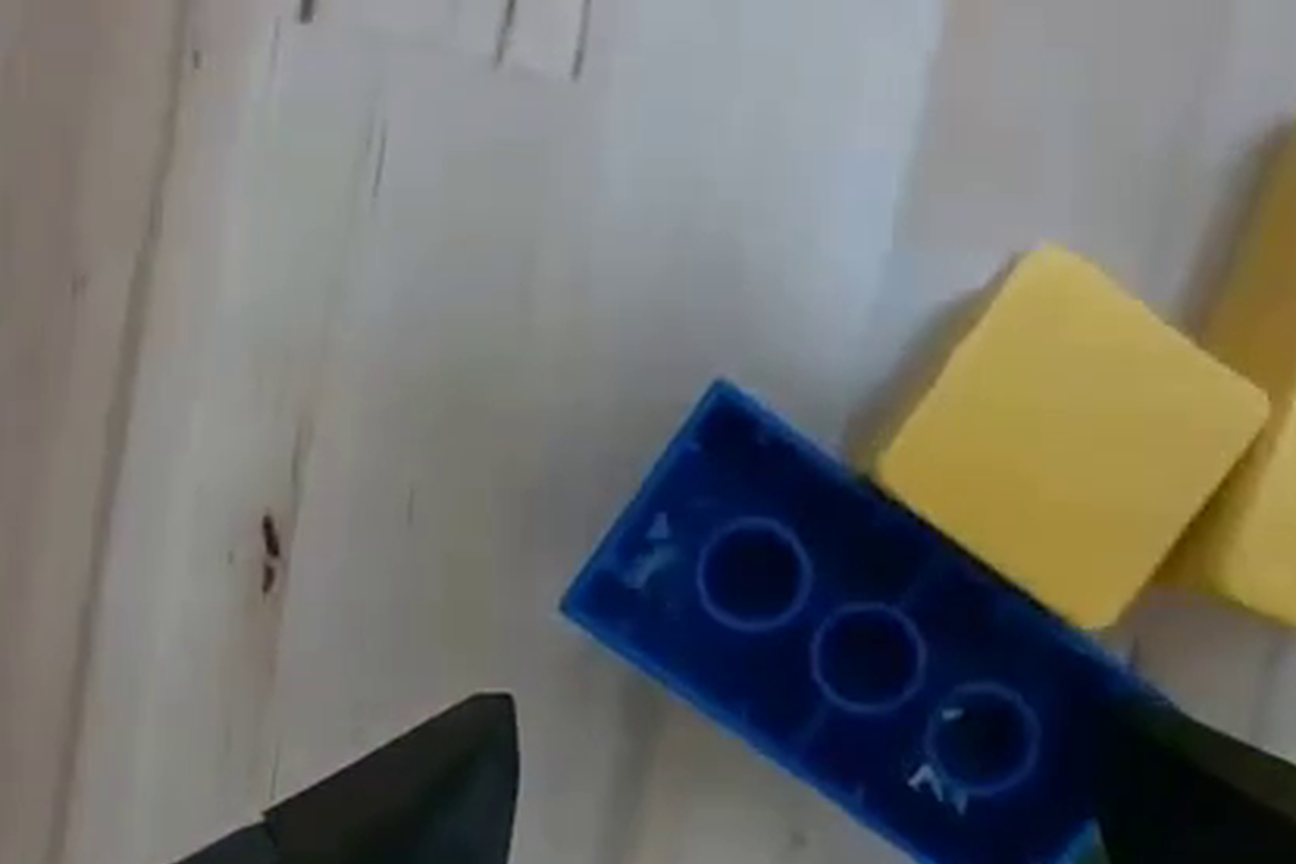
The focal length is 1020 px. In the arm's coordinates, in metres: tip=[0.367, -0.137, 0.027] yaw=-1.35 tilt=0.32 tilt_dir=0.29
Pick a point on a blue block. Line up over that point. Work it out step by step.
Blue block: at (865, 655)
Going straight down, the gripper lands at: (801, 730)
Error right in the image ≈ 0.007 m
Error up in the image ≈ 0.009 m
Image right, in the arm's axes = (cos(yaw), sin(yaw)) = (cos(-1.35), sin(-1.35)) = (0.219, -0.976)
Image up, in the arm's axes = (-sin(yaw), cos(yaw)) = (0.976, 0.219)
Move = error right × image right + error up × image up = 0.007 × (0.219, -0.976) + 0.009 × (0.976, 0.219) = (0.010, -0.005) m
New position = tip + move = (0.367, -0.137) + (0.010, -0.005) = (0.377, -0.142) m
Length of the move = √(0.010² + (-0.005)²) = 0.011 m
Lined up to begin with (within 0.02 m)? 0.011 < 0.02, so yes
